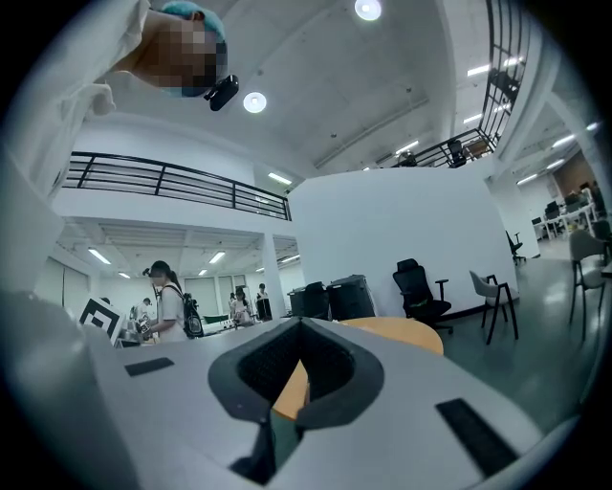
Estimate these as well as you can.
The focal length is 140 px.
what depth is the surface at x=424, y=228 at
1815 millimetres
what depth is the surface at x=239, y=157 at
3478 millimetres
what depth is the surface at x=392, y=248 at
2144 millimetres
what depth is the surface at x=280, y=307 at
2685 millimetres
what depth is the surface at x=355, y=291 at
1855 millimetres
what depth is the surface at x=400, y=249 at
2062 millimetres
